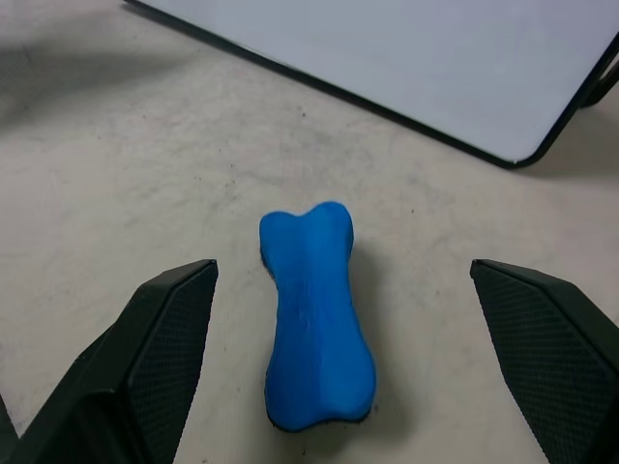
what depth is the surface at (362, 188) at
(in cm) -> 18.1 cm.
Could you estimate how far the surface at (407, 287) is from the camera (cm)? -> 15.0 cm.
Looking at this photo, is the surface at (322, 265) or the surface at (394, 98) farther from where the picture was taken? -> The surface at (394, 98).
